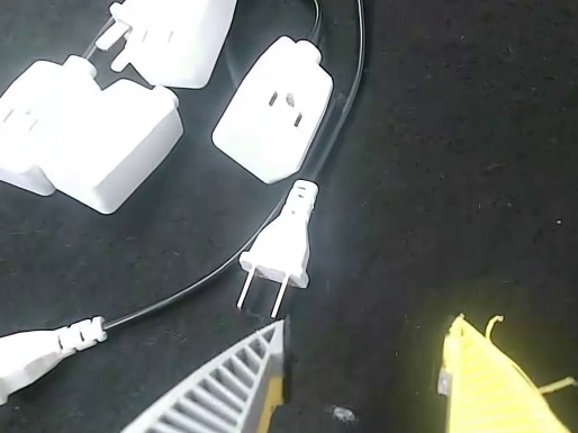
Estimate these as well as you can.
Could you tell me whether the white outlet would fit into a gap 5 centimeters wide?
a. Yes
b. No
a.

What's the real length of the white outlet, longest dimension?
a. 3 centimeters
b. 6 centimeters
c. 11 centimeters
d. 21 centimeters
b.

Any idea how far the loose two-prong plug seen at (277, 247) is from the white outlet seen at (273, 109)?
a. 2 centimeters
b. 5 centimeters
b.

